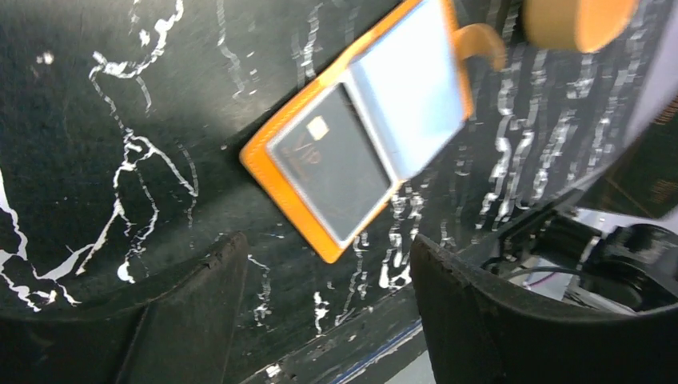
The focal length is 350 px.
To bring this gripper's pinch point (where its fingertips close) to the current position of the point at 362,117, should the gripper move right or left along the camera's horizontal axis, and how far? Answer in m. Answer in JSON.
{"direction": "right", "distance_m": 0.019}

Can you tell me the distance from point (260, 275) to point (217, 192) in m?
0.063

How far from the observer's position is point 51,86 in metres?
0.119

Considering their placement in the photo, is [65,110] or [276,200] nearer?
[65,110]

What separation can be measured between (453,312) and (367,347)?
0.827 ft

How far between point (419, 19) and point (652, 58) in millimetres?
517

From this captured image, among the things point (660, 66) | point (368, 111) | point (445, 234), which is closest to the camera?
point (368, 111)

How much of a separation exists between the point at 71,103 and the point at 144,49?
3.3 cm

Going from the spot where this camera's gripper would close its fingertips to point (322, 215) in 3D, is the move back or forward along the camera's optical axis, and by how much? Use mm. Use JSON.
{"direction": "forward", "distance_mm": 54}

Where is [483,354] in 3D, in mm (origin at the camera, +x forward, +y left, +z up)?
(72, -32, -33)

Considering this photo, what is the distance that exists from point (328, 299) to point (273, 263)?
6.5cm

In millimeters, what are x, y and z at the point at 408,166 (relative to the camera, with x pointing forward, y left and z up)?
(237, -52, 20)

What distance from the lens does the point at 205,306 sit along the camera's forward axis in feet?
0.308

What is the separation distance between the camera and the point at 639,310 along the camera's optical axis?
355 mm

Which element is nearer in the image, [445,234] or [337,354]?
[337,354]

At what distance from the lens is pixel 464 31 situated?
223 mm

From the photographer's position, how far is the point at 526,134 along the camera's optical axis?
1.134 feet

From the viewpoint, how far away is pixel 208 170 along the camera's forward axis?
16.4cm

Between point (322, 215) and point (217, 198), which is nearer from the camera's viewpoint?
point (217, 198)

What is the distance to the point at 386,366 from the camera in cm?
34.9

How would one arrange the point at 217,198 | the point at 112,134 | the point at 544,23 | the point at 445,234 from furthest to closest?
the point at 445,234 → the point at 544,23 → the point at 217,198 → the point at 112,134

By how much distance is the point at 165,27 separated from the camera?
13.3 centimetres

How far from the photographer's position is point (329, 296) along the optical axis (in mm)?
254

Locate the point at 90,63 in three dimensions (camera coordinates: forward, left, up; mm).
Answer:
(123, 87, 48)

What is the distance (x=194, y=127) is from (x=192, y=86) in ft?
0.057

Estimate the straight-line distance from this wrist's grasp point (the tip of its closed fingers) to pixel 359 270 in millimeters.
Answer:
123

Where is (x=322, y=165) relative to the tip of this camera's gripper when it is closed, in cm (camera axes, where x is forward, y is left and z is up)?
(4.1, 0.3, 3.4)
